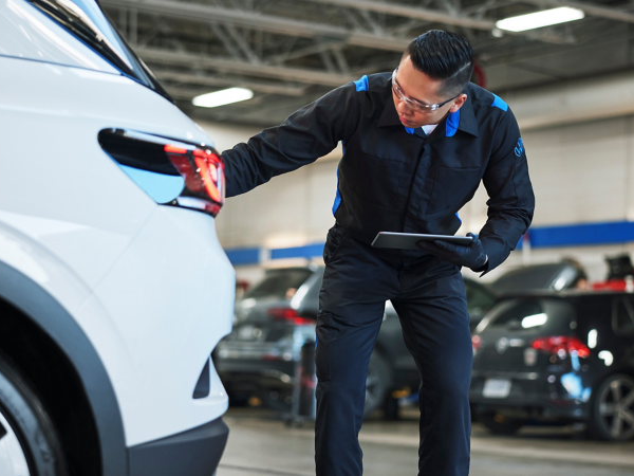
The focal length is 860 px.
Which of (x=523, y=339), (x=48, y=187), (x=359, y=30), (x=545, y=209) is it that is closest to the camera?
(x=48, y=187)

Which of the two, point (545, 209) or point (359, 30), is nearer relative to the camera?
point (359, 30)

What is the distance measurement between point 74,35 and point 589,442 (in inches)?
252

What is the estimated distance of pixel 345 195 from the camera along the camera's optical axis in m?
2.77

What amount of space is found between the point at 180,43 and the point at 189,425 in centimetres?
1563

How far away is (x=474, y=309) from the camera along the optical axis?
9.13m

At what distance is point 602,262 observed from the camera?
51.0 feet

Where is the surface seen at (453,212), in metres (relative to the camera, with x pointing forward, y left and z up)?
(2.74, -0.44, 0.08)

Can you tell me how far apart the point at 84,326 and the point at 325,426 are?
106 centimetres

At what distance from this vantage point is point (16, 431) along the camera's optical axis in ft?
5.84

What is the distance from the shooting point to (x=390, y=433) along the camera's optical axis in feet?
24.8

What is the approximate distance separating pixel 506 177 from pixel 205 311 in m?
1.23

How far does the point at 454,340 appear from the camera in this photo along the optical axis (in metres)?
2.70

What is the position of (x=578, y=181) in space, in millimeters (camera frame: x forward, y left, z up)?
(16271, -4931, 1066)

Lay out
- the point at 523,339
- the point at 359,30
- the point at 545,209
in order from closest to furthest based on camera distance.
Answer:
the point at 523,339
the point at 359,30
the point at 545,209

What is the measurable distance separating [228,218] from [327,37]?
10.8 meters

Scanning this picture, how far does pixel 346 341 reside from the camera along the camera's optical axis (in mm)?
2666

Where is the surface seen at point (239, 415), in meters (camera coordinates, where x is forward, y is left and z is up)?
(9.11, 0.82, -1.88)

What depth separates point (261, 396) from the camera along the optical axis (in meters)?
9.46

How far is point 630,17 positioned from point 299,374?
8616mm

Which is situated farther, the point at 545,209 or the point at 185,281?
the point at 545,209

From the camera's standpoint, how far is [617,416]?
738 cm

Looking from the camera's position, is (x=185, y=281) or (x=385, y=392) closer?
(x=185, y=281)
